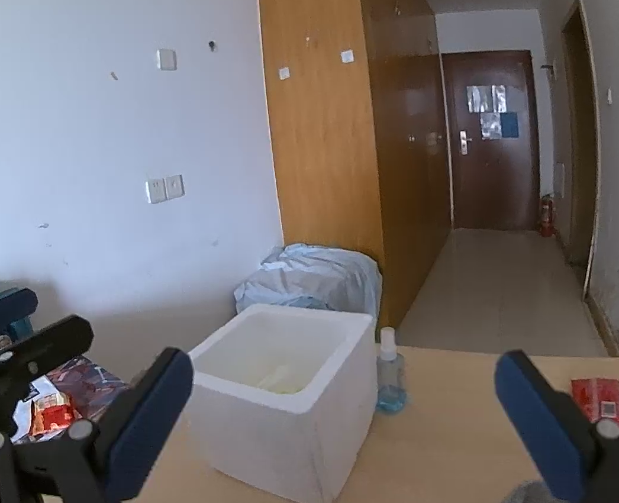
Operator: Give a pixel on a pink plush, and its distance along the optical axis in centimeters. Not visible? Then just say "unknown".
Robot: unknown
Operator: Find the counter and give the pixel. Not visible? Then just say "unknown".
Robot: column 461, row 437
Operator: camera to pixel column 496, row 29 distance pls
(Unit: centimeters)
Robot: 300
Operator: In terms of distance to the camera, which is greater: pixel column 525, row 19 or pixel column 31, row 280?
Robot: pixel column 525, row 19
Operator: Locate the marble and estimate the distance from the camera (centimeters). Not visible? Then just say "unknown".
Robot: unknown
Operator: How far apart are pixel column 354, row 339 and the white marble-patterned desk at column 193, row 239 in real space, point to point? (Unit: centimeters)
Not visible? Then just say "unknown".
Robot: unknown
